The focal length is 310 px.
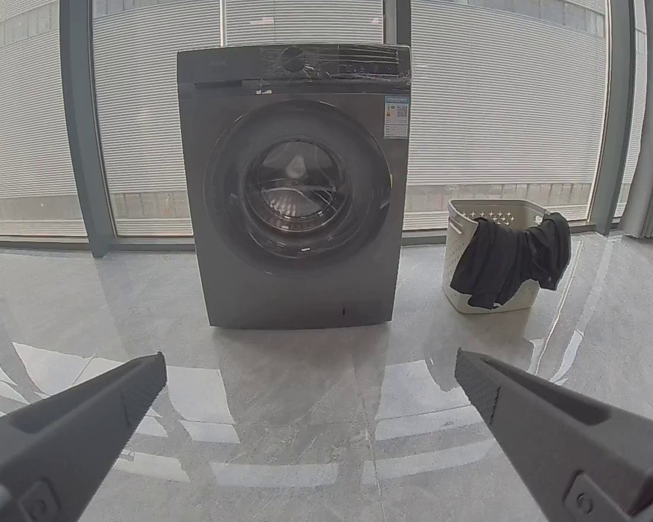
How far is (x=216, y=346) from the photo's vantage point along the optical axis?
3.010ft

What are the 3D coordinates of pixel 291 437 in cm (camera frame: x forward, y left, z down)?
(67.7, 7.4, 41.0)

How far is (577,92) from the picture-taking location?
4.345 feet

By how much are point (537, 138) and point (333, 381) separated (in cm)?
162.3

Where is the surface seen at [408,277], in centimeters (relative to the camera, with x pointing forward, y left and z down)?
(130.3, -34.2, 7.4)

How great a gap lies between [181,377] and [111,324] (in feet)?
1.30

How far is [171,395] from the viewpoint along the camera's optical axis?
0.75 m

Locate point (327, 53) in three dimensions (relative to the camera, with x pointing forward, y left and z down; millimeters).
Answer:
(617, -8, -479)

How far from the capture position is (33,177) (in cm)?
125.5

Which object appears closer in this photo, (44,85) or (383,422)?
(383,422)

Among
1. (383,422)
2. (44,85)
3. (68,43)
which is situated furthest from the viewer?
(44,85)

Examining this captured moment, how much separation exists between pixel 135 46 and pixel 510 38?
72.35 inches

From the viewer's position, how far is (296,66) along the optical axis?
2.029 ft

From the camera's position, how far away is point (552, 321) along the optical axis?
3.255ft

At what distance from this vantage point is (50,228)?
4.633 ft

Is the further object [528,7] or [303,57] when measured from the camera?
[528,7]

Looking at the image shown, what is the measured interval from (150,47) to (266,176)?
99.5 cm

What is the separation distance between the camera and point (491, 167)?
4.886 ft

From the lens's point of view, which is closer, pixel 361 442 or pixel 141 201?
pixel 361 442

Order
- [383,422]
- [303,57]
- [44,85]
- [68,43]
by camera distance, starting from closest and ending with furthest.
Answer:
[303,57] → [383,422] → [68,43] → [44,85]

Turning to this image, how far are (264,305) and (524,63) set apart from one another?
1679 mm

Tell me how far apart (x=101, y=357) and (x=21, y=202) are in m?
1.36

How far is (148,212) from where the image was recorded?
4.683ft
